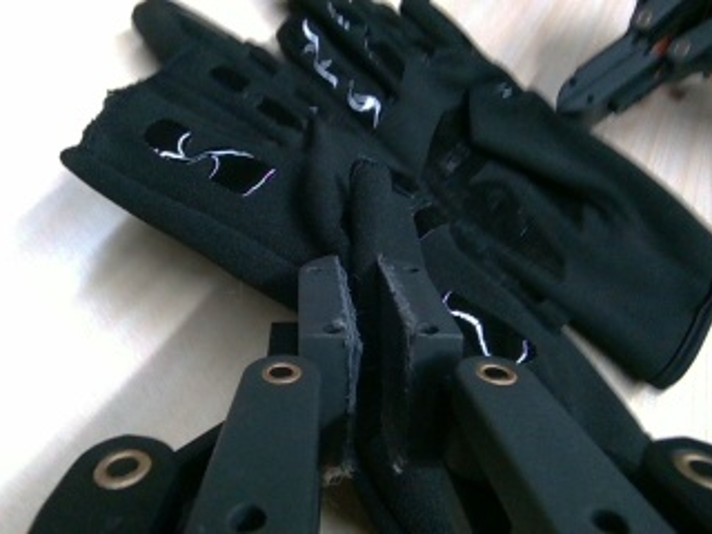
Distance of pixel (381, 254) from the lens in cm? Digits only.
Answer:
11.3
Distance of pixel (637, 290) from the lens in cm? Digits only.
Answer:
20.2
Distance of pixel (664, 277) from the lens in cm? Digits only.
Answer:
20.8
Distance of pixel (7, 230) from the lens in cm? Digits only.
Answer:
14.3
Distance of pixel (615, 136) from the lens in cm? Digits only.
Answer:
27.0
Distance of pixel (203, 317) from the lens in cm? Digits only.
Answer:
15.4
